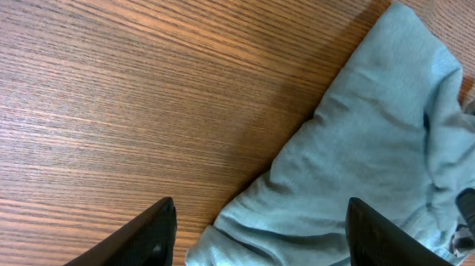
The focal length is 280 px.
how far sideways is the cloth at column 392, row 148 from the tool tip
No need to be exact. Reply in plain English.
The sideways correction needed to align the end effector with the cloth at column 392, row 148 is 3 inches to the right.

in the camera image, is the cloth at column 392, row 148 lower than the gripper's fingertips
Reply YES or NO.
NO.

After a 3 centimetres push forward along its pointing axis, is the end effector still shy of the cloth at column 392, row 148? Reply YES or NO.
YES.

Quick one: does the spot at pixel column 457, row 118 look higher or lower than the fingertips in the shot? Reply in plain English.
The spot at pixel column 457, row 118 is higher in the shot.

